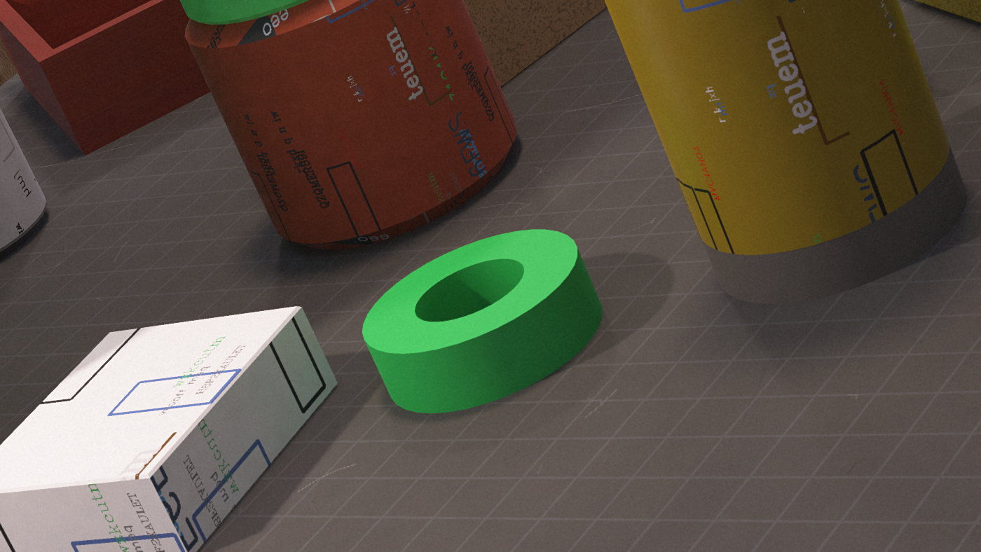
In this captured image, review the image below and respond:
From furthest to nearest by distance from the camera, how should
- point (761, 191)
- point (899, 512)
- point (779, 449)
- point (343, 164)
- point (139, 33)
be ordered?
point (139, 33), point (343, 164), point (761, 191), point (779, 449), point (899, 512)

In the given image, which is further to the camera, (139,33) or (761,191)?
(139,33)

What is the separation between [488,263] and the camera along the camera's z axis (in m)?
0.793

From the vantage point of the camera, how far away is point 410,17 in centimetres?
86.5

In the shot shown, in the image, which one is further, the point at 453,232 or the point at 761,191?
the point at 453,232

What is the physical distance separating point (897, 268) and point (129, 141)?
41.8 cm

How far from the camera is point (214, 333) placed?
80.1 centimetres

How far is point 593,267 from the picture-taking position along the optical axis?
0.810m

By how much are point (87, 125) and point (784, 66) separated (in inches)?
16.91

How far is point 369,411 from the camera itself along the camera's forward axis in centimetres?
78.3

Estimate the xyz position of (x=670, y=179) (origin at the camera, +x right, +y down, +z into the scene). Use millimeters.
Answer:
(53, -28, 844)

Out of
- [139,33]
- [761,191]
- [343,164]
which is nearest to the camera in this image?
[761,191]

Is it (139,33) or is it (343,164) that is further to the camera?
(139,33)

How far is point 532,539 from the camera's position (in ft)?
2.245

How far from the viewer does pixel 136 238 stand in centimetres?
97.8

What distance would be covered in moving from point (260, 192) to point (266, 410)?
141 millimetres

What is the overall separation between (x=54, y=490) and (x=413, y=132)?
7.07 inches

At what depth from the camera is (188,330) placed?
81.1 centimetres

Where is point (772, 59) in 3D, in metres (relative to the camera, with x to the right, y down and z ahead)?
(0.069, -0.053, 0.710)

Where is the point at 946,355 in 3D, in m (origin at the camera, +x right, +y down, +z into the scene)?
(0.108, 0.019, 0.685)

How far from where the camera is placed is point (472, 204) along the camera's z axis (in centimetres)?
88.7

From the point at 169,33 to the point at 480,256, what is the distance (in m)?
0.316

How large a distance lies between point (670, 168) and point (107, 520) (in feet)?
0.678
